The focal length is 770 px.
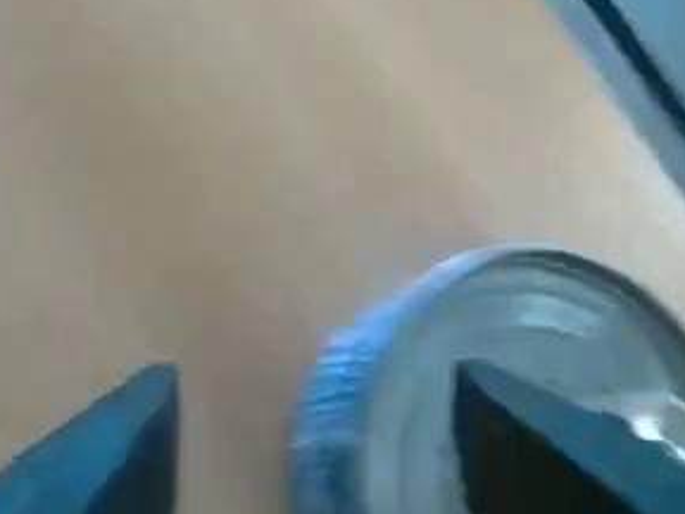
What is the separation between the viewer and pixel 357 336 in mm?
328

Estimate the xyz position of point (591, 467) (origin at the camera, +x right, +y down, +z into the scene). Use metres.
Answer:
(0.023, 0.020, 0.076)

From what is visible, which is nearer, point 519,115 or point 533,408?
point 533,408

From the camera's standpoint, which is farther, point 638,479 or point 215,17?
point 215,17

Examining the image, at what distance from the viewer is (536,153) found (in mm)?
405

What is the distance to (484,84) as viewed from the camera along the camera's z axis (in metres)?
0.404

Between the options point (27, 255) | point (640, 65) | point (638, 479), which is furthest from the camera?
point (640, 65)

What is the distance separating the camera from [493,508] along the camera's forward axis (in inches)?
3.76

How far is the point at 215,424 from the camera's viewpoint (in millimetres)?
300

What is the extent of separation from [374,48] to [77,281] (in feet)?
0.607

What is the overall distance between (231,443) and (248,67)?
0.167 meters

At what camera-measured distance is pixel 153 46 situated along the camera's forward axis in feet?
1.096

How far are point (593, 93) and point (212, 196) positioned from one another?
0.226 metres

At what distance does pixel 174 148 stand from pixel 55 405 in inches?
4.62

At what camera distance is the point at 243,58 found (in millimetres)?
351

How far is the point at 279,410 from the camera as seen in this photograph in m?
0.313

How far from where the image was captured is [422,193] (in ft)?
1.213

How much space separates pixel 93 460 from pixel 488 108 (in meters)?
0.354

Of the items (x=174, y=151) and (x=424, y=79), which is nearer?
(x=174, y=151)

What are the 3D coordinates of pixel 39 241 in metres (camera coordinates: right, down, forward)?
(-0.118, -0.006, 0.291)

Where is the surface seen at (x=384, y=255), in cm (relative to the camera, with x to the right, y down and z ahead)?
(1.7, 0.0, 35.2)

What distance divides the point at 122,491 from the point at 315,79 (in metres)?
0.309

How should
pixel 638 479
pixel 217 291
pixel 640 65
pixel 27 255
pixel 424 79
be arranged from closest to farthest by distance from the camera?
1. pixel 638 479
2. pixel 27 255
3. pixel 217 291
4. pixel 424 79
5. pixel 640 65
